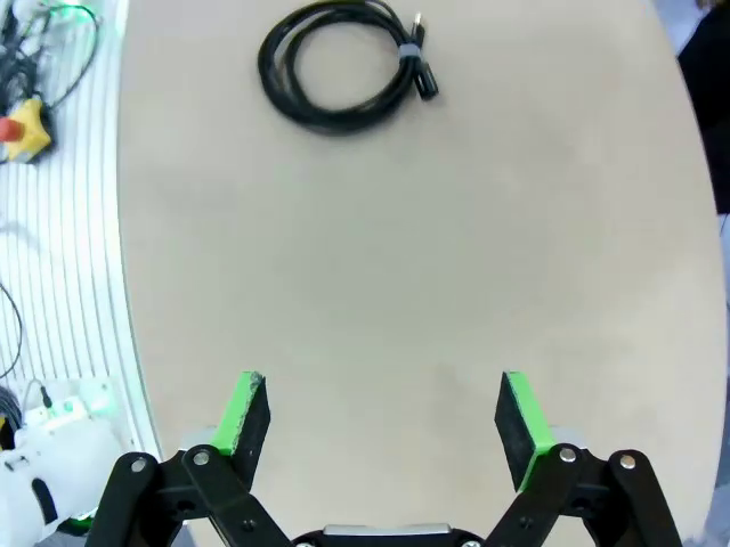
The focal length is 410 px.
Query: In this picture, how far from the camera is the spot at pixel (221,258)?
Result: around 33.6 centimetres
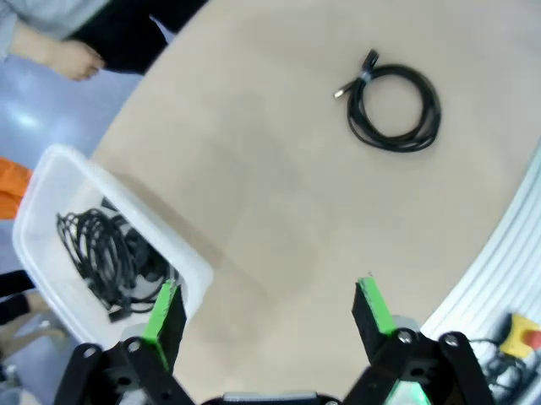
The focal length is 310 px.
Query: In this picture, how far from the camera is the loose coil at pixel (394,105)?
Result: around 39.6 centimetres
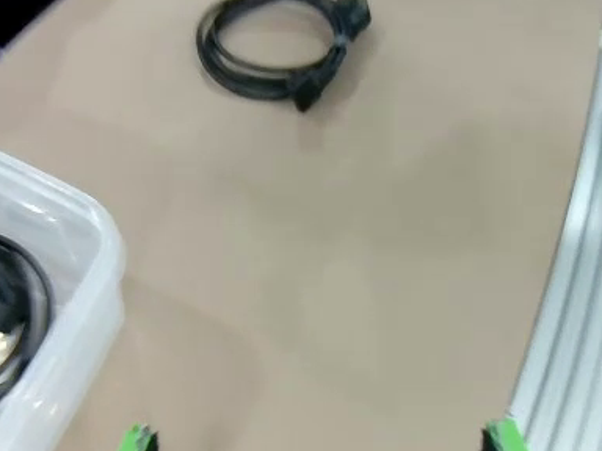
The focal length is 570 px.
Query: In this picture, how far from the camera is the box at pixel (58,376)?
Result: around 29.5 centimetres
